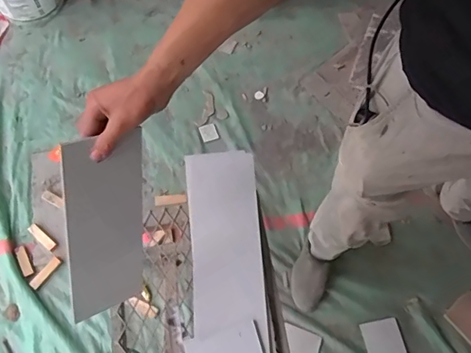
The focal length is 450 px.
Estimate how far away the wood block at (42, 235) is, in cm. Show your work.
Endpoints: (29, 226), (54, 249)
Real size ≈ 10.9 cm
Apparent size = √((54 − 29)² + (249 − 226)²) = 34 px
Distance from the camera = focal length × real size / apparent size = 450 × 10.9 / 34 = 144.3 cm
